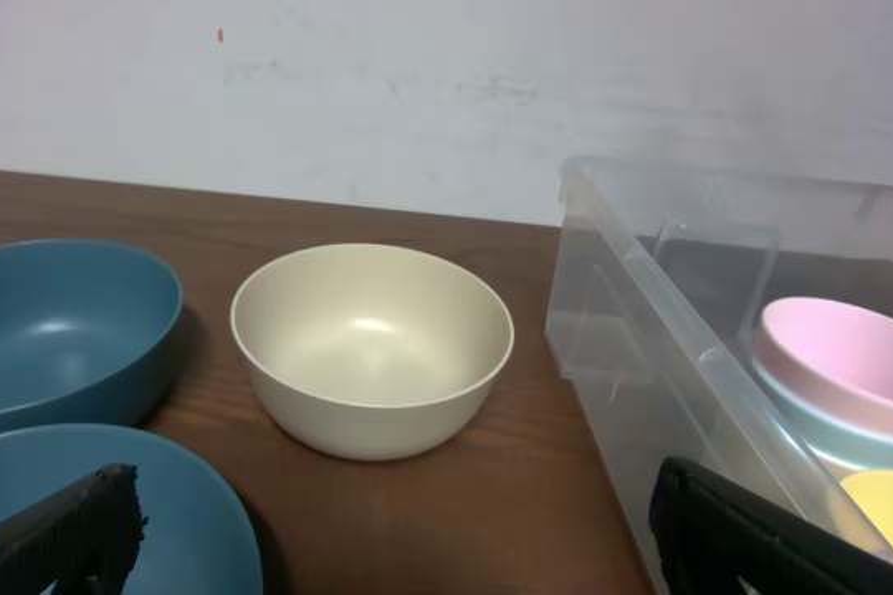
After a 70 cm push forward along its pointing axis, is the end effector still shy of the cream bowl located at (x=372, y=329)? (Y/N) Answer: N
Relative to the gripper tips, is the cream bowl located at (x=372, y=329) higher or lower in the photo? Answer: higher
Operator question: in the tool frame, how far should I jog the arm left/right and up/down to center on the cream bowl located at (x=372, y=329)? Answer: left: 1.0 cm, down: 12.4 cm
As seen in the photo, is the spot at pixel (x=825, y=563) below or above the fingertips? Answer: below
